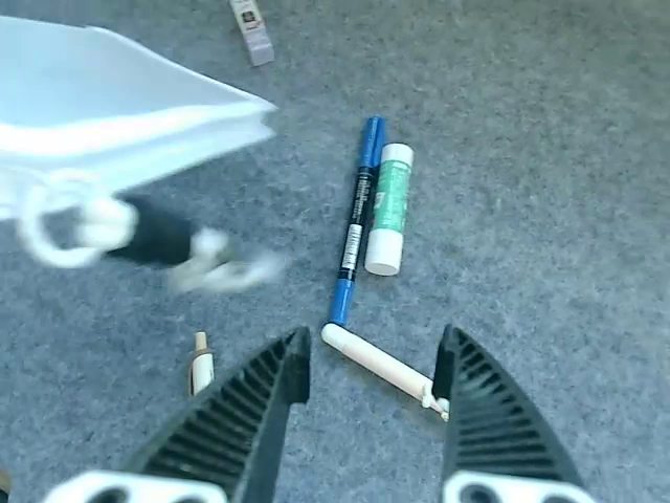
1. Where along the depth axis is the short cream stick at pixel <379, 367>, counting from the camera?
around 247 millimetres
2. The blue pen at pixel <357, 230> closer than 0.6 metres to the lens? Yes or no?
yes
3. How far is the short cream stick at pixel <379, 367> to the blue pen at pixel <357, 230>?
around 82 millimetres
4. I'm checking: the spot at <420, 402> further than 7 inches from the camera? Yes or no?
yes
